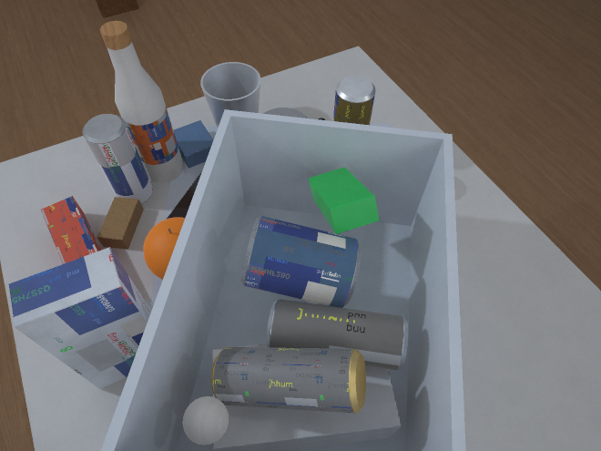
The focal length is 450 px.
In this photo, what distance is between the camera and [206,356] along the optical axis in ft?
1.720

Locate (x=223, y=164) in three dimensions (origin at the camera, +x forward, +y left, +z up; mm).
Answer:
(513, 88, 69)

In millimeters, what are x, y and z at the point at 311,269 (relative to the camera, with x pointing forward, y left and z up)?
(426, -11, -42)

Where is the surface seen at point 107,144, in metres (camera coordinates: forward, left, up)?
(0.551, 0.237, 0.099)

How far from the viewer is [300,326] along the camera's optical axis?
42.5cm

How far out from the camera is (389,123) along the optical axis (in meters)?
0.760

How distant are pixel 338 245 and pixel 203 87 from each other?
0.360 meters

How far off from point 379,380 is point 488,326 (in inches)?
7.48

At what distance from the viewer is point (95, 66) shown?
2082 millimetres

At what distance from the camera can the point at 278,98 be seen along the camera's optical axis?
0.794 metres

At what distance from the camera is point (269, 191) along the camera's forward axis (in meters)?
0.621

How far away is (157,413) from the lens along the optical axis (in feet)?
1.292

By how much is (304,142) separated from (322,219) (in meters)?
0.142

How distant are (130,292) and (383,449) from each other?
1.012 ft

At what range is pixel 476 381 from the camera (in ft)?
1.684

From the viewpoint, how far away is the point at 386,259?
60.3 centimetres

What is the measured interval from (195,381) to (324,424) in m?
0.167
